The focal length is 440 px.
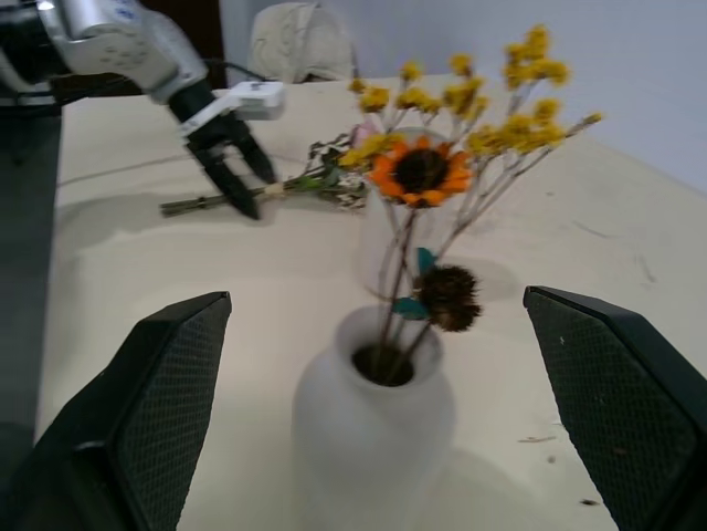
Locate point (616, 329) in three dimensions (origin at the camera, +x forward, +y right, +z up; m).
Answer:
(0.071, 0.044, -0.011)

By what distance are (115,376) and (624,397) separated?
0.078 m

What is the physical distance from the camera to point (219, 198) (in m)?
0.467

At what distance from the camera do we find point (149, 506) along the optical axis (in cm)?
6.2

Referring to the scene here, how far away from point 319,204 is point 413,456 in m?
0.351

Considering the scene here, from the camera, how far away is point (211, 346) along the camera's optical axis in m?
0.089

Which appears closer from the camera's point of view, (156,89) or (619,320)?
(619,320)

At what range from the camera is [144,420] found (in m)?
0.060

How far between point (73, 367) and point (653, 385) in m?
0.354

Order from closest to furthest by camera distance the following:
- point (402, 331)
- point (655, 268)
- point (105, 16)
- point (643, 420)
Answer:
point (643, 420), point (402, 331), point (105, 16), point (655, 268)

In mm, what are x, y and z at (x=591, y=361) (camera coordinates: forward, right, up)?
(76, 43, -17)

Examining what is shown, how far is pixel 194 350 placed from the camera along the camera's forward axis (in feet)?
0.259

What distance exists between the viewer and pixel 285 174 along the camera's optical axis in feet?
1.777

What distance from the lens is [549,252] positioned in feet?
1.530

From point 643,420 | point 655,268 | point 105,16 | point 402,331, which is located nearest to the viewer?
point 643,420

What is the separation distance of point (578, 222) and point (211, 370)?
52.9 centimetres

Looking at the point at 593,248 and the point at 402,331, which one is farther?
the point at 593,248

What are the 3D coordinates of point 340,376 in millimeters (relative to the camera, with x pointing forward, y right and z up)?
(190, -3, -49)

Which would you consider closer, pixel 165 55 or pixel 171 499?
pixel 171 499

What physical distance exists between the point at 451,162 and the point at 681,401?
12.4 centimetres

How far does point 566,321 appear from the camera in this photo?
0.085 m

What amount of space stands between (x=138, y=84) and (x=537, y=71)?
344 millimetres

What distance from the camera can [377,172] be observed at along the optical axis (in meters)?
0.171
